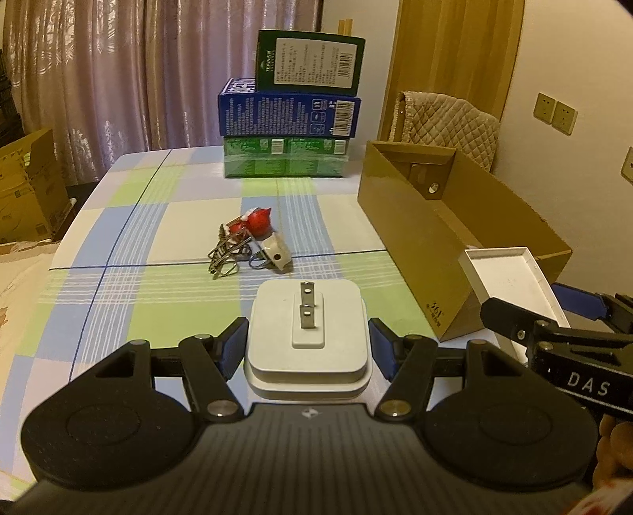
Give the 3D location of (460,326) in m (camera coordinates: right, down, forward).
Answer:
(0.187, 0.092, 0.324)

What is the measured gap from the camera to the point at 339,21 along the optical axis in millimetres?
905

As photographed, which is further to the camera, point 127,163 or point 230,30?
point 230,30

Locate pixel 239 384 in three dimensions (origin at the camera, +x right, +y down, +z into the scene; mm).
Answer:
(-73, 138, 279)

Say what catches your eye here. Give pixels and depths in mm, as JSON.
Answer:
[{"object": "red ornament", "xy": [257, 222], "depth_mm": 444}, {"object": "tray", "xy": [514, 285], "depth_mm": 182}, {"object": "white plug adapter", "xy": [307, 337], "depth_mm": 124}, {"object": "box", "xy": [435, 238], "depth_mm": 333}]

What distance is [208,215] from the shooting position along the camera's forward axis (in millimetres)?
507

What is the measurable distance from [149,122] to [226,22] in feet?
2.17

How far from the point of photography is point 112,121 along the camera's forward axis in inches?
49.37

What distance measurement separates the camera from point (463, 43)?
25.61 inches

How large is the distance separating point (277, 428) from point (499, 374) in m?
0.07

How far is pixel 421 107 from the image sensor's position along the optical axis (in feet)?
2.39

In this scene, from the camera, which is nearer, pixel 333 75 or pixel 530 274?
pixel 530 274

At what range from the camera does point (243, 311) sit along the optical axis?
359 millimetres

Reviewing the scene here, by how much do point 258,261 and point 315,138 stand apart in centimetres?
30.2

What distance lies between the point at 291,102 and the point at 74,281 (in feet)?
1.64

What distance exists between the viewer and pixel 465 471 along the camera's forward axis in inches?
1.48

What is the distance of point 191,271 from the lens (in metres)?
0.40

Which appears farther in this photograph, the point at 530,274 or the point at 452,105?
the point at 452,105
